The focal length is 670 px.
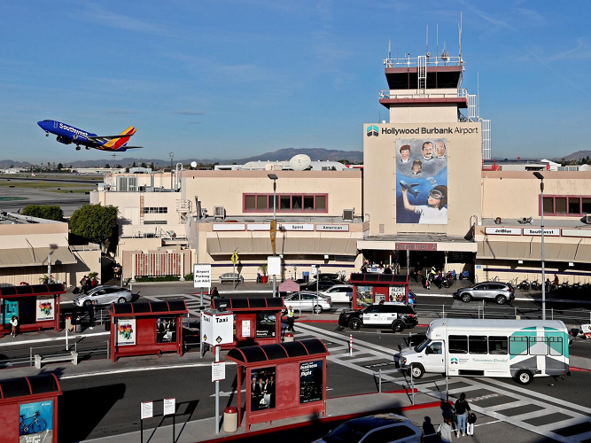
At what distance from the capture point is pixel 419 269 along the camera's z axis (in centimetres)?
5839

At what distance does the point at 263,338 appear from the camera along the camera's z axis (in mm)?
33306

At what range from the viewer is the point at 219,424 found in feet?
69.7

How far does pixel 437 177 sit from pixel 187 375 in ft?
117

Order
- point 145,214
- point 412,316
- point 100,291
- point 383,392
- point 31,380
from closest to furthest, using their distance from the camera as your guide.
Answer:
point 31,380 → point 383,392 → point 412,316 → point 100,291 → point 145,214

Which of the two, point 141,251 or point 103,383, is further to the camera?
point 141,251

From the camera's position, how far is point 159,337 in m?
31.5

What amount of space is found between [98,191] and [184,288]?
1053 inches

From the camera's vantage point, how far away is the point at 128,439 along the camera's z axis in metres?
19.9

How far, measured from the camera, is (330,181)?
62.9 metres

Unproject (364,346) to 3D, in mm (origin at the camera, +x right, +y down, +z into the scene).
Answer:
(3422, 6209, 33173)

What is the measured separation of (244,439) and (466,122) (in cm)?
4299

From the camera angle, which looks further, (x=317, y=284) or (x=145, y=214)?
(x=145, y=214)

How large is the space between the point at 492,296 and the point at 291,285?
15284mm

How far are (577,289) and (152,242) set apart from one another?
35.6 meters

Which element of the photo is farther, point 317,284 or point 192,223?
point 192,223

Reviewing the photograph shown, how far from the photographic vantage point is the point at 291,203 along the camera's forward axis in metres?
63.0

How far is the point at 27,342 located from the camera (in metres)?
34.5

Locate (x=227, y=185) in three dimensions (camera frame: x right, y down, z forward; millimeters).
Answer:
(-6431, -3382, 63064)

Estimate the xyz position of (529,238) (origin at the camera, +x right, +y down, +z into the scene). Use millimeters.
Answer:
(18310, 1352, 52492)

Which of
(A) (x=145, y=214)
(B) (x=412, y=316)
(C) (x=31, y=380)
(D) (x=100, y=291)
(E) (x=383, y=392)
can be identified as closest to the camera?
(C) (x=31, y=380)

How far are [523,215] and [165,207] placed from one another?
115 ft

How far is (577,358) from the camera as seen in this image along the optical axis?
101 feet
